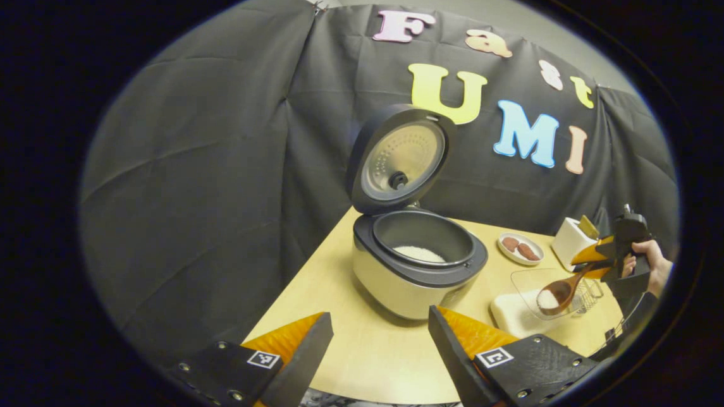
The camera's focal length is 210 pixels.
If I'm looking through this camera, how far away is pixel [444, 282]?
0.265 meters

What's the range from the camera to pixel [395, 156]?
0.405 meters

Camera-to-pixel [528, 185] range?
0.721 meters

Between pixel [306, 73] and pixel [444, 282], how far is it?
1.055 meters

